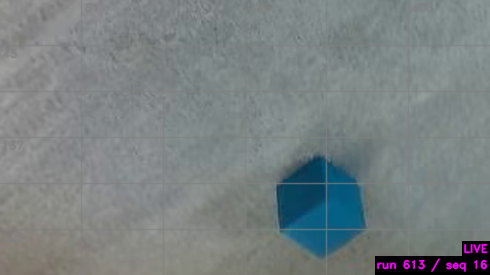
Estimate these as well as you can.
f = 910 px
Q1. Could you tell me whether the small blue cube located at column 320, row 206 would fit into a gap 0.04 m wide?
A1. no

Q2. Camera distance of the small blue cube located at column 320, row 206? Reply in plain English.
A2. It's roughly 0.54 m from the lens.

